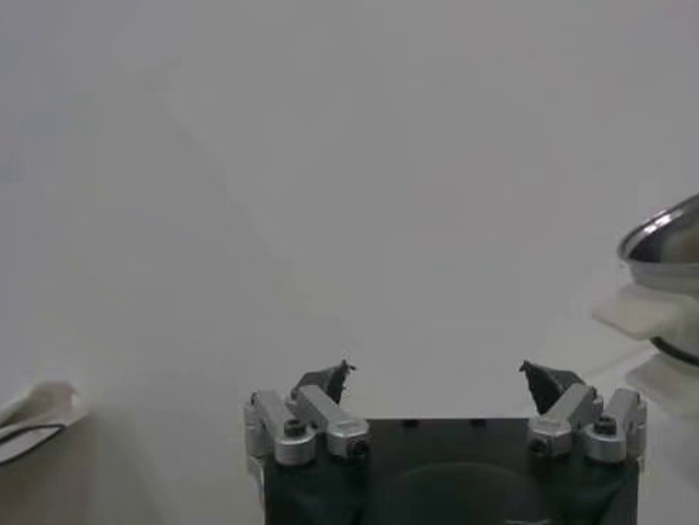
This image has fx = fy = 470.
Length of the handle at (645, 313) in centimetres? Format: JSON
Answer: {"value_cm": 7.3}
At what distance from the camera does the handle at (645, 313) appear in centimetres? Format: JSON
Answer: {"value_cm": 32.0}
